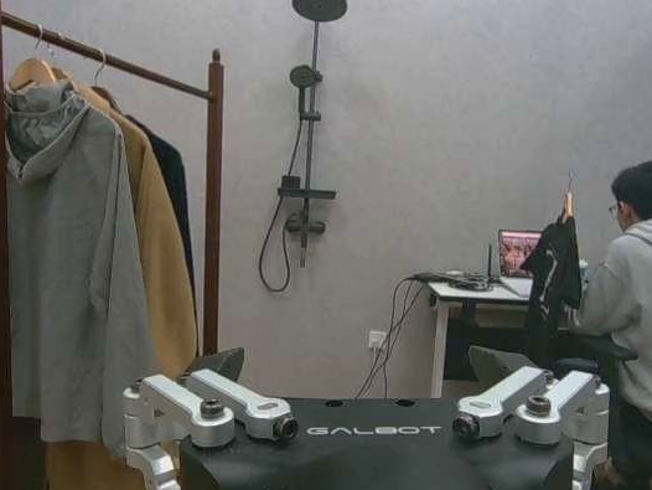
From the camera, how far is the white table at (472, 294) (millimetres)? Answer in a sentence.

The camera is separated from the white table at (472, 294) by 1977 millimetres.

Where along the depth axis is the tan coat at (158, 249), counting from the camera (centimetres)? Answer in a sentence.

In camera coordinates, the tan coat at (158, 249) has a depth of 96.6 centimetres.

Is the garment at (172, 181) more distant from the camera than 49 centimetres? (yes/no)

yes

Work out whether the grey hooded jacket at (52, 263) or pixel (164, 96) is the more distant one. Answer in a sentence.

Between the grey hooded jacket at (52, 263) and pixel (164, 96), the one lying at greater depth is pixel (164, 96).

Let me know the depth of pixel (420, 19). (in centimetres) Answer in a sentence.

The estimated depth of pixel (420, 19) from the camera is 233.1 centimetres.

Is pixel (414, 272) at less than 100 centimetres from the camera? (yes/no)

no

